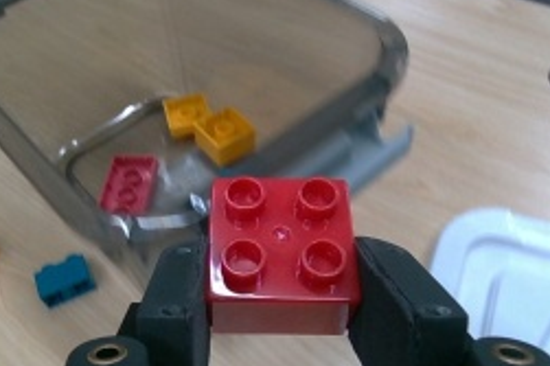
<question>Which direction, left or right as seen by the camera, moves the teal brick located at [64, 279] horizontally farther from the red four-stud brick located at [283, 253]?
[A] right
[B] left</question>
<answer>B</answer>
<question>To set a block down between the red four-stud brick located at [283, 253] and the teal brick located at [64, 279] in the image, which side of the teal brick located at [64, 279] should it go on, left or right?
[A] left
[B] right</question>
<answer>B</answer>
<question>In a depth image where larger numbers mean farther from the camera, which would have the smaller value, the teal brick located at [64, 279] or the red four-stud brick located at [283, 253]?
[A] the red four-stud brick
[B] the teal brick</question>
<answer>A</answer>
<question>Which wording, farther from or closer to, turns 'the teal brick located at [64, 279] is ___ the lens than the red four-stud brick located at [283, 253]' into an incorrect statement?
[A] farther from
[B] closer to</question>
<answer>B</answer>
